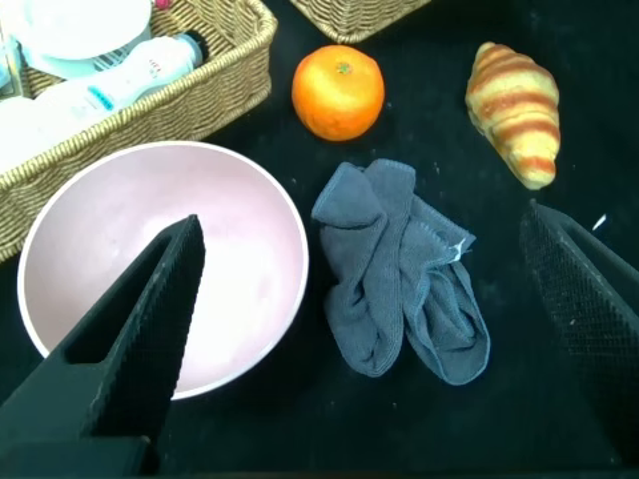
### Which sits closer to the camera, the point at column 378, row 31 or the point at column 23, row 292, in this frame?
The point at column 23, row 292

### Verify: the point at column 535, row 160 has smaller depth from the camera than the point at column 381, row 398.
No

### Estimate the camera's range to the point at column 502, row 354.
299 mm

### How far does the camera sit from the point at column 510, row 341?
304 mm

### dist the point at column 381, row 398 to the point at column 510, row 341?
104 mm

